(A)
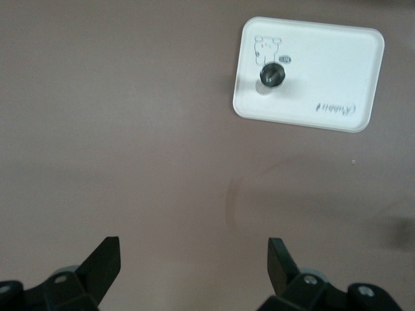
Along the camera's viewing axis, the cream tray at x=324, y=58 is 56 cm out.
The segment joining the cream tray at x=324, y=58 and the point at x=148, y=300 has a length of 73 cm.
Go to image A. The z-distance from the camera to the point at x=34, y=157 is 63 cm.
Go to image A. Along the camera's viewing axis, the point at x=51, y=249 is 65 cm out.
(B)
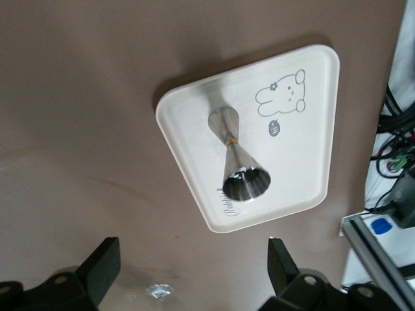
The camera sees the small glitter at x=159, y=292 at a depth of 64 cm.
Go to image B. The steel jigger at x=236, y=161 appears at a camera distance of 23 cm.
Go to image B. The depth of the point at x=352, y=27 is 27 cm.
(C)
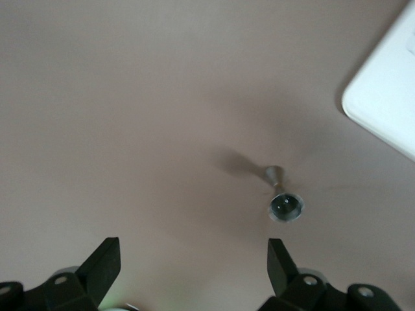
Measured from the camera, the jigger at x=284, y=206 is 36 cm away.
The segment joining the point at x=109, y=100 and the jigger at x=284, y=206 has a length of 34 cm.
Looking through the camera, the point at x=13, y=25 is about 40 cm away.
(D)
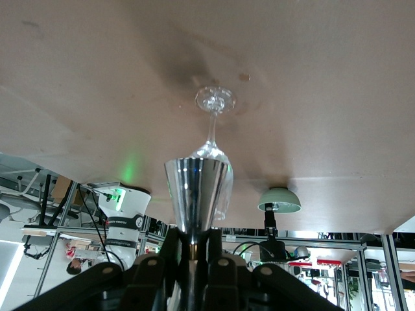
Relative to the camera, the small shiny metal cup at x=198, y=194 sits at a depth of 15 cm.
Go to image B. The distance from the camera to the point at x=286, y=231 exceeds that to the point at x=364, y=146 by 14 cm.
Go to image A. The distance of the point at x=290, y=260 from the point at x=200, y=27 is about 57 cm.
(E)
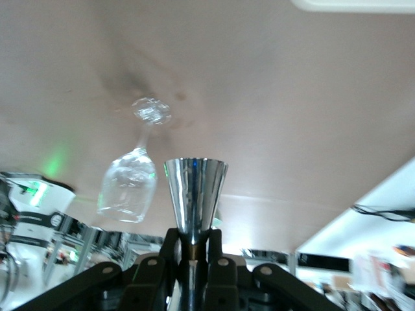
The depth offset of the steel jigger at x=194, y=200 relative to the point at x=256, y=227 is -90 cm.
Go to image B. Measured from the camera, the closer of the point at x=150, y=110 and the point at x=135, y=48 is the point at x=135, y=48.
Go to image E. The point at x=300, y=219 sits 88 cm from the camera.
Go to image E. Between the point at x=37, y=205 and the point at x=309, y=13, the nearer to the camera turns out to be the point at x=309, y=13.
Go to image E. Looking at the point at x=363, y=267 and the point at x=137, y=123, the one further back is the point at x=363, y=267.
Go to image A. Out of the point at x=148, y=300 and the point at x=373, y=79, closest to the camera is the point at x=373, y=79.
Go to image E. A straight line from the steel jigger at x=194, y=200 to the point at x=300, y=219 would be 82 cm long.
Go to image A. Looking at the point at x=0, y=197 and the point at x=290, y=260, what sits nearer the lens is the point at x=290, y=260.
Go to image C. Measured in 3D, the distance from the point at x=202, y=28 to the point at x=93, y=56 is 18 cm.
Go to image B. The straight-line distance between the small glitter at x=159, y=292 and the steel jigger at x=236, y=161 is 55 cm.
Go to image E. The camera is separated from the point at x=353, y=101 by 37 cm.
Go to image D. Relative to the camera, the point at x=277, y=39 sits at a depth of 31 cm.
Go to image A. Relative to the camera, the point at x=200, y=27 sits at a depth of 57 cm.
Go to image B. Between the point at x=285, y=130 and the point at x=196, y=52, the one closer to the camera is the point at x=196, y=52.
